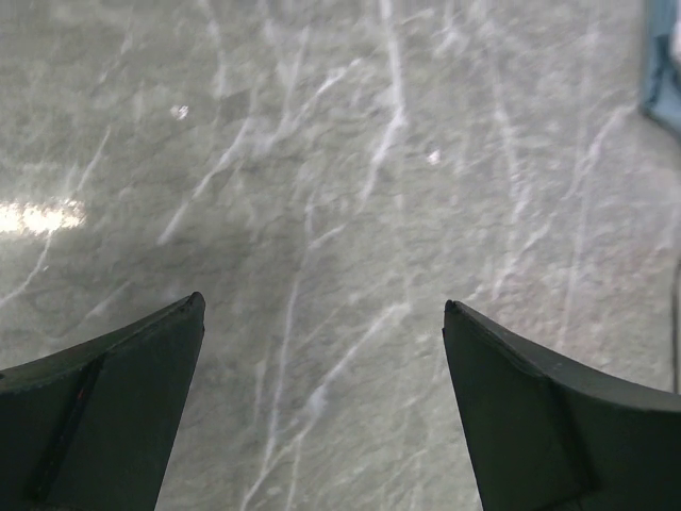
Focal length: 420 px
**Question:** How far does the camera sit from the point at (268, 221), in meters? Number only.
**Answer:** 0.236

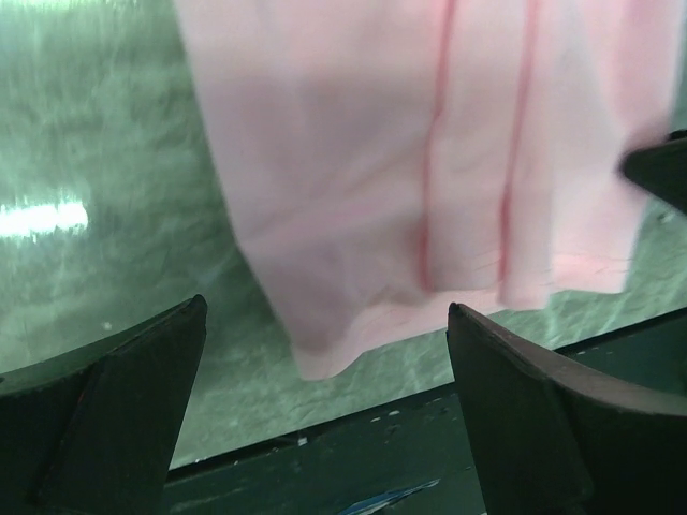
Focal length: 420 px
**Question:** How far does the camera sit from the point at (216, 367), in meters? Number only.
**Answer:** 0.180

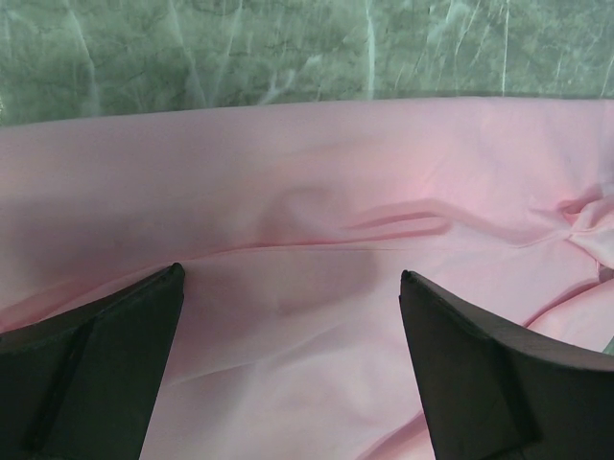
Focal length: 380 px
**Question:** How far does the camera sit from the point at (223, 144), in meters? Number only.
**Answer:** 0.151

